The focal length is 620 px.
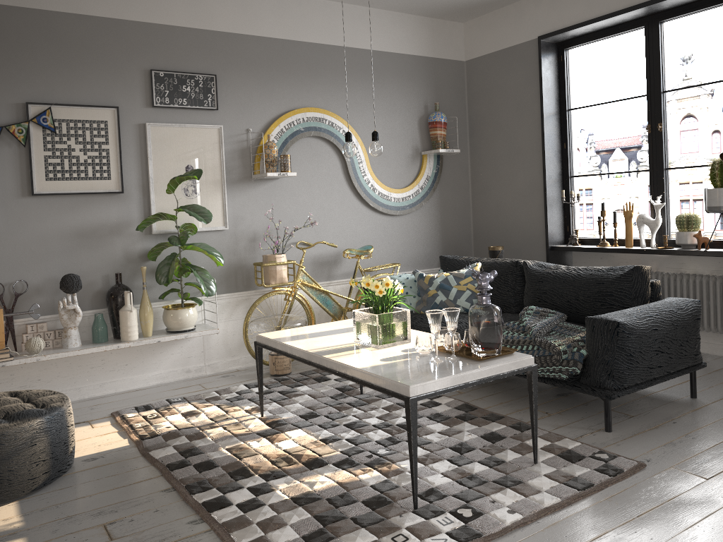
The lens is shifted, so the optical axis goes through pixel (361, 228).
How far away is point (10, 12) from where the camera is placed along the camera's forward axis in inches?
159

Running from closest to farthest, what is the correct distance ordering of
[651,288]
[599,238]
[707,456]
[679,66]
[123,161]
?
1. [707,456]
2. [651,288]
3. [123,161]
4. [599,238]
5. [679,66]

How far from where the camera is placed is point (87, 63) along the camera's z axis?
4289 mm

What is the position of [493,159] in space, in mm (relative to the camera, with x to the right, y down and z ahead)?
(1264, -664, 5996)

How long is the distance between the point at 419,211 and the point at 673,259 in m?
2.20

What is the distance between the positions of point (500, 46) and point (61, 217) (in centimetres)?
404

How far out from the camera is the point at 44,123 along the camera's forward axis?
4.11 metres

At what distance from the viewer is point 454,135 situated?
616 cm

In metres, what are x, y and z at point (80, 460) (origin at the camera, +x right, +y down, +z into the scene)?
(-1.42, 1.17, 3.16)

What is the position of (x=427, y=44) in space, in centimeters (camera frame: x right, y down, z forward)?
(63, -175, 597)

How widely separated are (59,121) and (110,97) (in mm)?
384

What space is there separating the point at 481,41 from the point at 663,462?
4316 millimetres

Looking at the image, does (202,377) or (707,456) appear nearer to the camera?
(707,456)

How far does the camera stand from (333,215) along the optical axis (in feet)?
17.7

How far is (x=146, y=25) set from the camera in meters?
4.51

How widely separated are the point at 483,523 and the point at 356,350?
1.03 meters

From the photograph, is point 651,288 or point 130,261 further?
point 130,261

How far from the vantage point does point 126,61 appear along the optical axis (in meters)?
4.43

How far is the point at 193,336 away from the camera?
4.39 metres

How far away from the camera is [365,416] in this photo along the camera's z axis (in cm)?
357

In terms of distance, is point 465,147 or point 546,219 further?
point 465,147

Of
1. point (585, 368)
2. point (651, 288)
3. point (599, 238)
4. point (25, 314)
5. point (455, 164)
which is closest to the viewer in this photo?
point (585, 368)

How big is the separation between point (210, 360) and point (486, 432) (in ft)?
7.79
